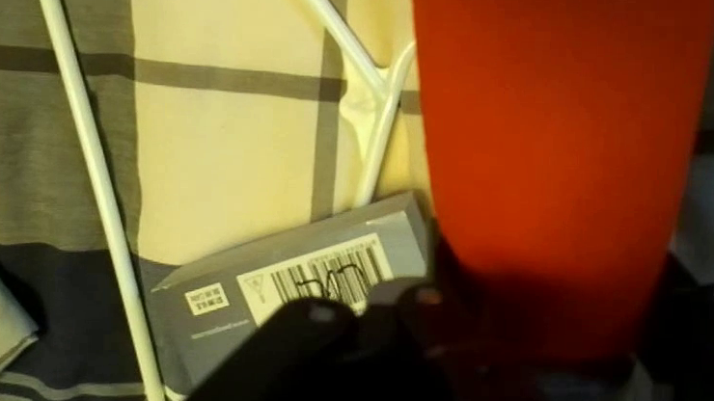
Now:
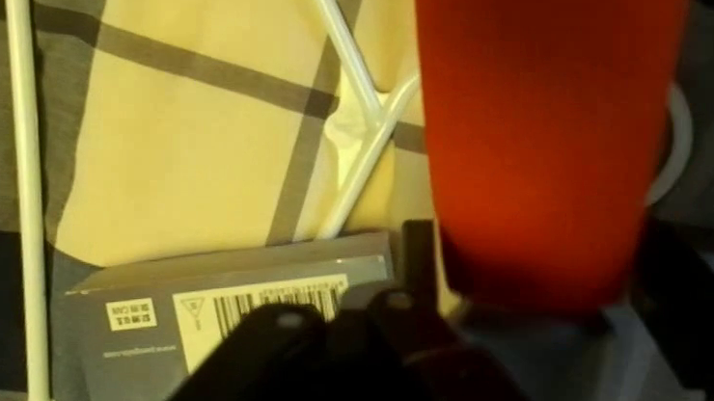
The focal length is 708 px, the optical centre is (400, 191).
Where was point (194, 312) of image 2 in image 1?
[257, 289]
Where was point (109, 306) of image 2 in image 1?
[188, 295]
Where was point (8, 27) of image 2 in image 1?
[62, 77]
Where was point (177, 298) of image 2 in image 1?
[240, 279]
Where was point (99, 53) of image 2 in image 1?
[139, 84]
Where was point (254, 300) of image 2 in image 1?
[304, 269]
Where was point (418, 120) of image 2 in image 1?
[418, 89]
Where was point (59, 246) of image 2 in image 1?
[142, 254]
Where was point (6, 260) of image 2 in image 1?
[103, 273]
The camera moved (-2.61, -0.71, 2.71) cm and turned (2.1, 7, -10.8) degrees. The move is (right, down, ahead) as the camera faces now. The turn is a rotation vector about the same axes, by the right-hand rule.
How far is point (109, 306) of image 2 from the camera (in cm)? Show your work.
Same point in image 1: (188, 295)
Lens distortion: small
With the camera's turn undone = (188, 295) rotated by (-2.1, -7, 10.8) degrees = (69, 275)
Parallax in x = 69 - 109 = -40 px
Pixels from centre = 69 - 400 = -331 px
Depth = (focal length * move right - pixels from centre * move ahead) / parallax = (708 * (-2.61) - (-331) * 2.71) / (-40) = (-1847.88 - (-897.01)) / (-40) = -950.87 / (-40) = 23.8 cm
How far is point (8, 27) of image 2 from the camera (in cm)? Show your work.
Same point in image 1: (62, 77)
Lens distortion: small
With the camera's turn undone = (62, 77) rotated by (-2.1, -7, 10.8) degrees = (-20, 23)
Parallax in x = -20 - 8 = -28 px
Pixels from centre = -20 - 400 = -420 px
Depth = (focal length * move right - pixels from centre * move ahead) / parallax = (708 * (-2.61) - (-420) * 2.71) / (-28) = (-1847.88 - (-1138.2)) / (-28) = -709.68 / (-28) = 25.3 cm
